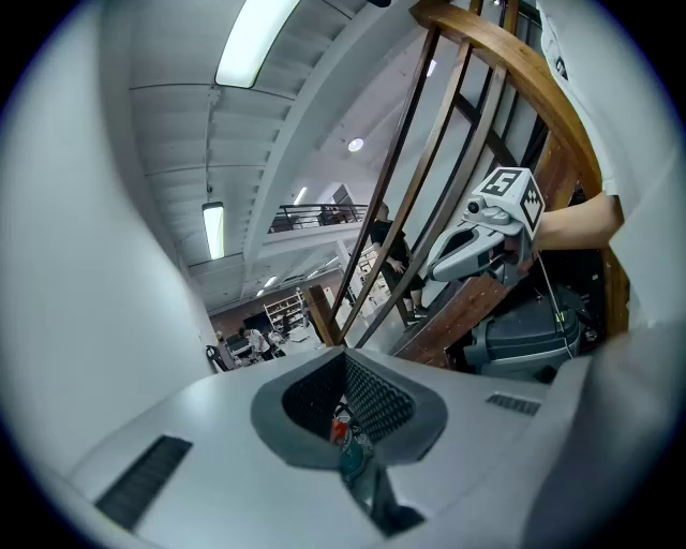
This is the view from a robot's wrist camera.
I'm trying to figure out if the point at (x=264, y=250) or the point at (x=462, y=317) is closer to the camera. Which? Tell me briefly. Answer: Going with the point at (x=462, y=317).
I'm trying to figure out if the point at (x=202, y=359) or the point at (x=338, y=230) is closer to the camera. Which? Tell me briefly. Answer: Going with the point at (x=202, y=359).
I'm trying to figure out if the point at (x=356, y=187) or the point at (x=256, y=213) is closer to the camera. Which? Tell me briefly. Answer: Going with the point at (x=256, y=213).
